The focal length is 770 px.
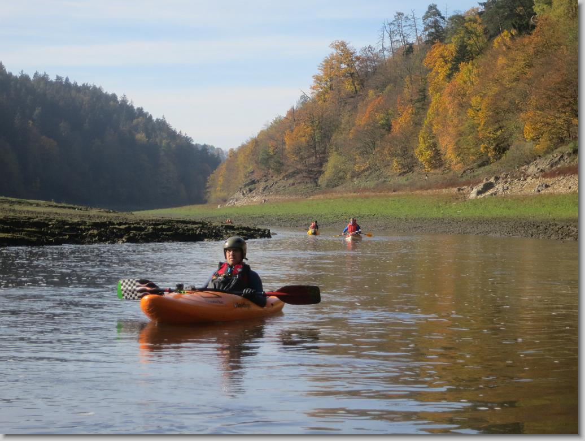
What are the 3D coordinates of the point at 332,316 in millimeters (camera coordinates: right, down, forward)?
(732, 1759, 14078)

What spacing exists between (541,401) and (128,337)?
254 inches

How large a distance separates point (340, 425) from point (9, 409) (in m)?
3.27

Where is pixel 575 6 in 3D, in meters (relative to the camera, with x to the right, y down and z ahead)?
(22.62, -17.11, 61.31)

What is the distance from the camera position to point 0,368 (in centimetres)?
934

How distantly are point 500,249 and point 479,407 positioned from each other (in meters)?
22.8

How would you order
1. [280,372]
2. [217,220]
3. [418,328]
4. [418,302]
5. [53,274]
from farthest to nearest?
1. [217,220]
2. [53,274]
3. [418,302]
4. [418,328]
5. [280,372]

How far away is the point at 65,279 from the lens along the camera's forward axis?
19266 millimetres

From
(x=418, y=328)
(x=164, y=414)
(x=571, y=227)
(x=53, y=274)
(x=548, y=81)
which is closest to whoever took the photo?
(x=164, y=414)

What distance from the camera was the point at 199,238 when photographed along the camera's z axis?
37531 millimetres

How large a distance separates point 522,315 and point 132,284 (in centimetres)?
712

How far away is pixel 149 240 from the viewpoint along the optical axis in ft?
115

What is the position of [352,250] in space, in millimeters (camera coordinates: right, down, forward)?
(2415, 1191, 30766)

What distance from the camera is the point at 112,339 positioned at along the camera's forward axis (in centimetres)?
1164

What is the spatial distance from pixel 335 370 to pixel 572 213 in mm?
35098

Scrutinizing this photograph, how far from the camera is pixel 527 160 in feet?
191

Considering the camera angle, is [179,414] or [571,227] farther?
[571,227]

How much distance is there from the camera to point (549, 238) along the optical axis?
113ft

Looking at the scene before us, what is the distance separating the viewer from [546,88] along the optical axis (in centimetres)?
5144

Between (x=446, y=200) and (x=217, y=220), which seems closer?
(x=446, y=200)

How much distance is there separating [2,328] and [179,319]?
2810 millimetres

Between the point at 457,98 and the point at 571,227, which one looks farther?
the point at 457,98

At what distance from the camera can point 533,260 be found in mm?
24547
